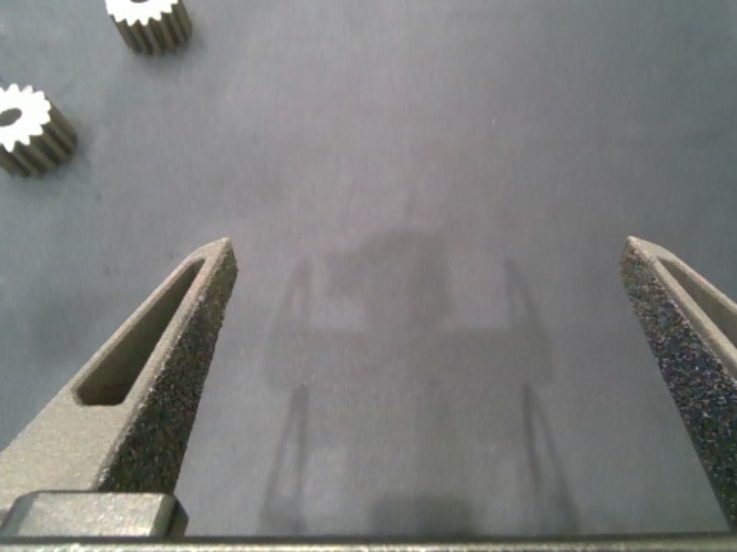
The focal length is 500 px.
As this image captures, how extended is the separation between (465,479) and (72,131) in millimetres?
278

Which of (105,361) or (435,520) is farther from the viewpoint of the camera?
(435,520)

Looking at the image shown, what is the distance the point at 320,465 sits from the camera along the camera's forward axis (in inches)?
8.44

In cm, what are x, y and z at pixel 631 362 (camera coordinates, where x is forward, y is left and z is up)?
(23.0, -12.4, -4.1)

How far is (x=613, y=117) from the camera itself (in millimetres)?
287

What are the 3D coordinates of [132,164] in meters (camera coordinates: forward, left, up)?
(0.279, 0.131, 0.062)

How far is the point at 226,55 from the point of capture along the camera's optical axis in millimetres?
310

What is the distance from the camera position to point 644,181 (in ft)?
0.88

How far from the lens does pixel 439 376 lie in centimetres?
22.9

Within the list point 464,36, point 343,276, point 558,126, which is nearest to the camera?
point 343,276

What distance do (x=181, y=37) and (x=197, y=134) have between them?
7.5 cm

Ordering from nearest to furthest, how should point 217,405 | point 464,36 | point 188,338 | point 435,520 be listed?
point 188,338
point 435,520
point 217,405
point 464,36

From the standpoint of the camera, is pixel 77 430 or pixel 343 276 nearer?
pixel 77 430

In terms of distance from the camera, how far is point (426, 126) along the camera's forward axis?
0.29 metres

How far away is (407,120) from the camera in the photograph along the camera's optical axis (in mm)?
287

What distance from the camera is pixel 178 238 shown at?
0.26 meters

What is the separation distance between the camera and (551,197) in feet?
0.87

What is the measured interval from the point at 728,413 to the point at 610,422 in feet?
0.50

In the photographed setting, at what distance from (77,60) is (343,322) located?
0.788 feet

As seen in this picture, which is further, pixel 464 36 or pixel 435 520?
pixel 464 36

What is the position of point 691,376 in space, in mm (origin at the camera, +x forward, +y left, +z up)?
(92, -61, -19)

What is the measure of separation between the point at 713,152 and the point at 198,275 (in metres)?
0.30

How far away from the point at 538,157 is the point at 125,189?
0.23 meters
